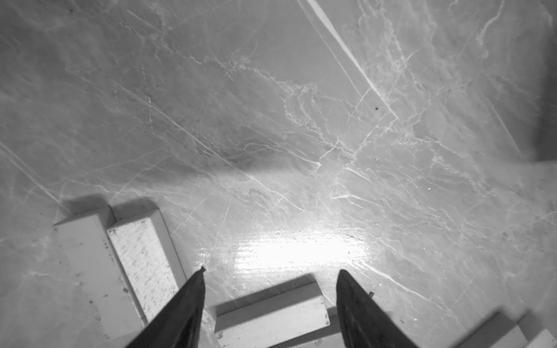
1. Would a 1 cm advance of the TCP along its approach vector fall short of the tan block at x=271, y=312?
Yes.
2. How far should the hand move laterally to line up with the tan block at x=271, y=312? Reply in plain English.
0.1 cm left to line up with the tan block at x=271, y=312.
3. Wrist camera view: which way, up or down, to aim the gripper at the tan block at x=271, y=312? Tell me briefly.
Down from the camera's view.
